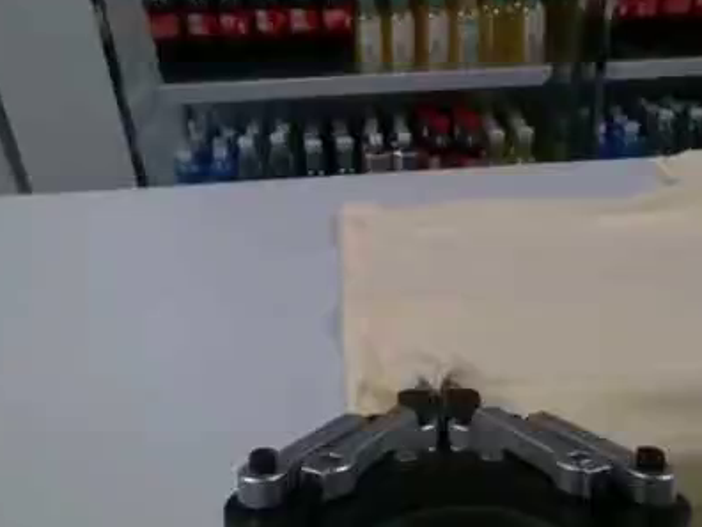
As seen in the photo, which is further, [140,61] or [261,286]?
[140,61]

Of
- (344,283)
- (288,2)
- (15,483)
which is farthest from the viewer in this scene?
(288,2)

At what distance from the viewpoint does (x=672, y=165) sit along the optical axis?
569 mm

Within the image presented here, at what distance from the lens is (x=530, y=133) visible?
4.385ft

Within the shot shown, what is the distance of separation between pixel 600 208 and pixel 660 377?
0.220 metres

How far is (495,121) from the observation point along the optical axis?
1414 mm

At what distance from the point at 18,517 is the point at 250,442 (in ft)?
0.342

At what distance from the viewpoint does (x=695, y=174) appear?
1.810 feet

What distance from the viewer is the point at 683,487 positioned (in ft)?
0.828

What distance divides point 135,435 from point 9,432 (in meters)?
0.069

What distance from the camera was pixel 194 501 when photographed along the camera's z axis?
274 millimetres

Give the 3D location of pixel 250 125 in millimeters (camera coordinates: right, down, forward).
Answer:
(-237, -332, 1428)

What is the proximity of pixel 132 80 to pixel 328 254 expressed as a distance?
3.083ft

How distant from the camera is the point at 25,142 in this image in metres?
1.904

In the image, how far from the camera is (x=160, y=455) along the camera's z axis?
0.300 meters

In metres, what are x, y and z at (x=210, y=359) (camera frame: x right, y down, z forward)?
(-0.084, 0.058, 0.362)

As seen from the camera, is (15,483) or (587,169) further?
(587,169)

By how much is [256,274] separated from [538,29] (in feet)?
3.480

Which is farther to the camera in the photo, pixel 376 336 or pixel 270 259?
pixel 270 259

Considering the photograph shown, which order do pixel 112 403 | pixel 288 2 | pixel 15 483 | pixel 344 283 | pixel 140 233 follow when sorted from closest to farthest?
pixel 15 483, pixel 112 403, pixel 344 283, pixel 140 233, pixel 288 2

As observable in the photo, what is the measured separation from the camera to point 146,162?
1.277 m

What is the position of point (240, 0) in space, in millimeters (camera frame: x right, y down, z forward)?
(-225, -538, 1213)

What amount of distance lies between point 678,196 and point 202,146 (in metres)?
1.134
